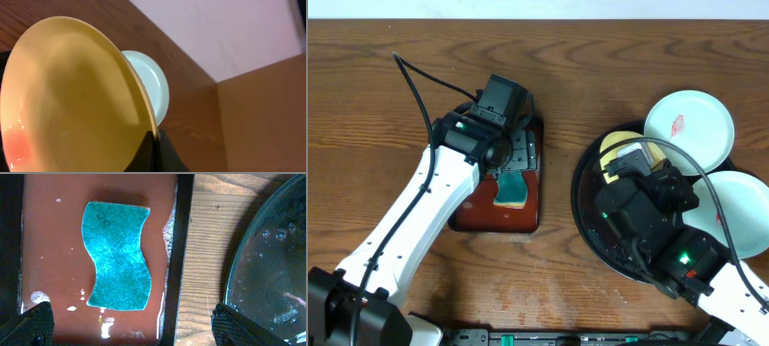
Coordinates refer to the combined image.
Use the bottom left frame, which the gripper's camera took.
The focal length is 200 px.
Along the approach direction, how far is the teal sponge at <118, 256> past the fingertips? around 115 millimeters
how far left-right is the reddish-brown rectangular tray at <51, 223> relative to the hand left 93 millimeters
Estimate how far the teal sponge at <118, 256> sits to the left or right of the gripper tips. left 15 millimeters
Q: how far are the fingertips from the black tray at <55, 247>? around 166 millimeters
